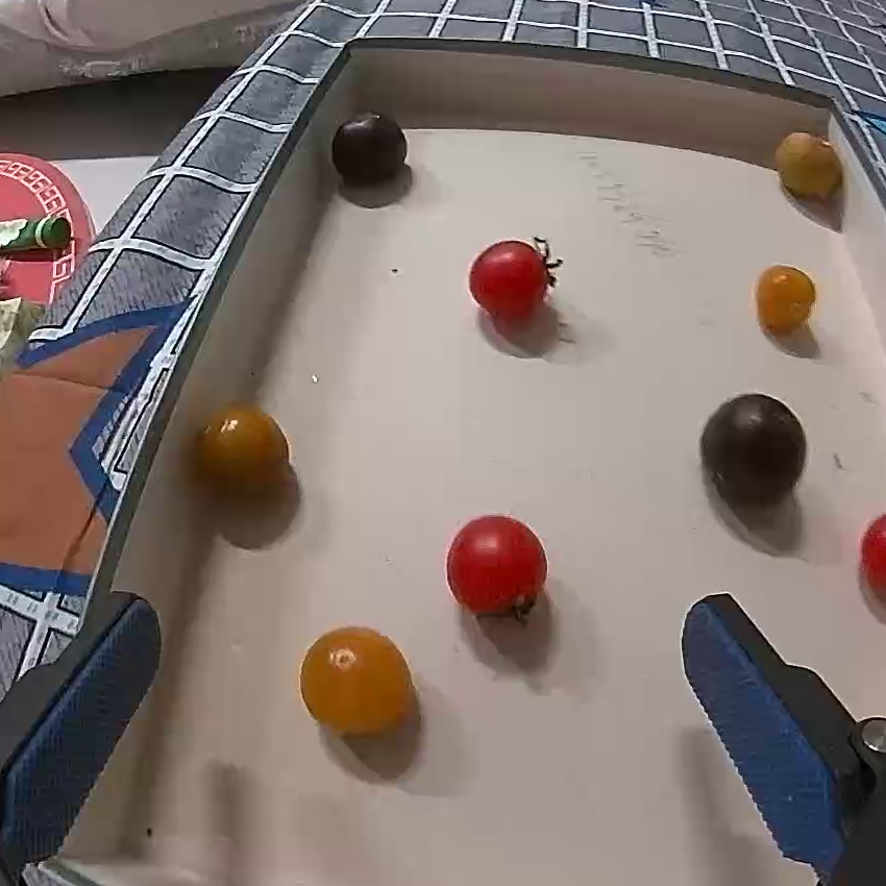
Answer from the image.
(1) In a horizontally flipped copy of this photo, which side would the red tomato at column 495, row 565 be on compared with the orange tomato at column 358, row 680, left or right?
Solution: Left.
(2) A list of the two items meant to run from left to right was accidentally written right to left. Which item heads that mistaken list, the orange tomato at column 358, row 680 or the red tomato at column 495, row 565?
Solution: The red tomato.
